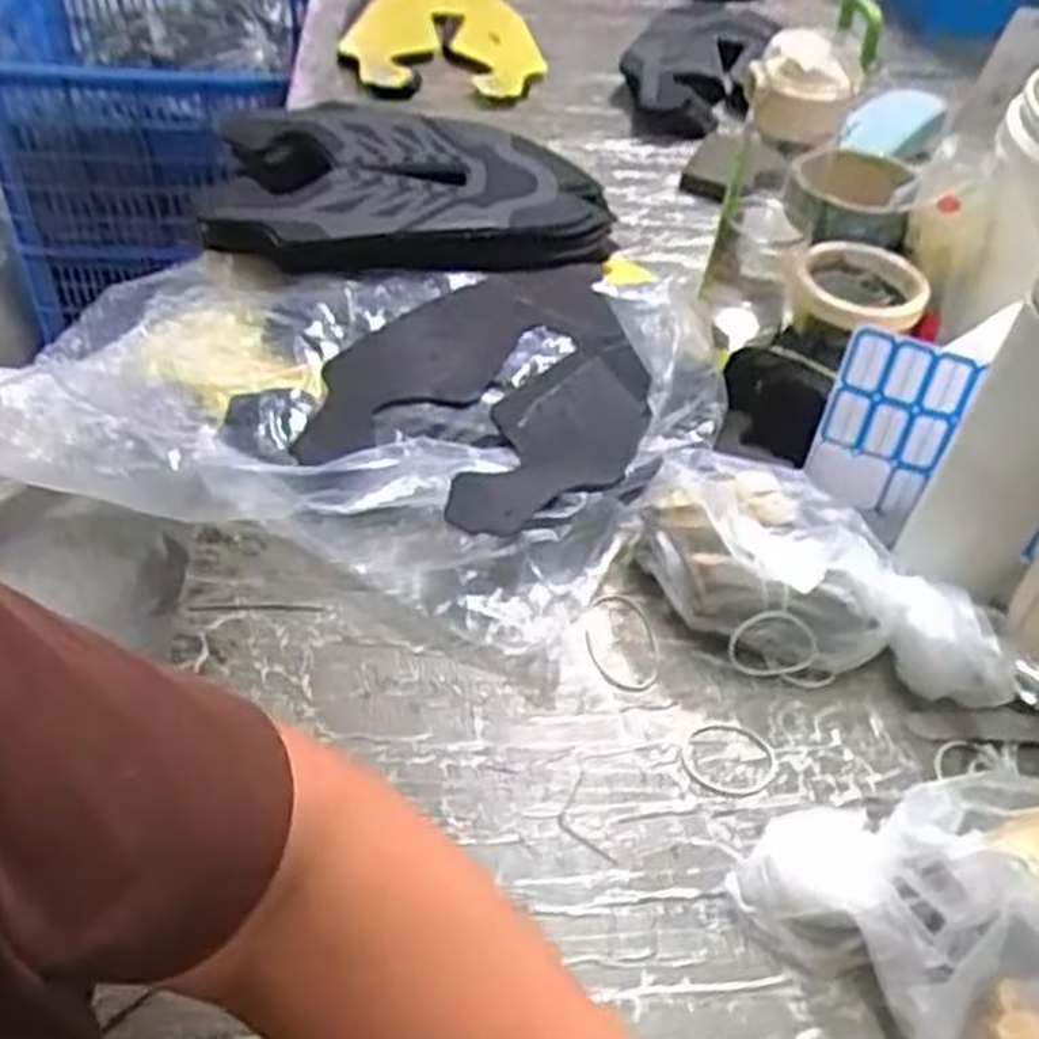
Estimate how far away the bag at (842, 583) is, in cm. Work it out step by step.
Edges: (638, 505), (1016, 683)
Real span: about 24.4 cm
Span in the image = sqrt((1016 - 638)^2 + (683 - 505)^2) = 418 px
Focal length: about 1030 px
Depth = focal length * real span / span in the image = 1030 * 24.4 / 418 = 60.1 cm
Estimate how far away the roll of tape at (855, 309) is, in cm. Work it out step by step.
Edges: (792, 285), (931, 290)
Real span: about 10.1 cm
Span in the image = sqrt((931 - 792)^2 + (290 - 285)^2) = 139 px
Depth = focal length * real span / span in the image = 1030 * 10.1 / 139 = 74.8 cm
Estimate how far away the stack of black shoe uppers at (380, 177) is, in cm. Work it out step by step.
Edges: (198, 204), (605, 198)
Real span: about 33.7 cm
Span in the image = sqrt((605 - 198)^2 + (204 - 198)^2) = 407 px
Depth = focal length * real span / span in the image = 1030 * 33.7 / 407 = 85.3 cm
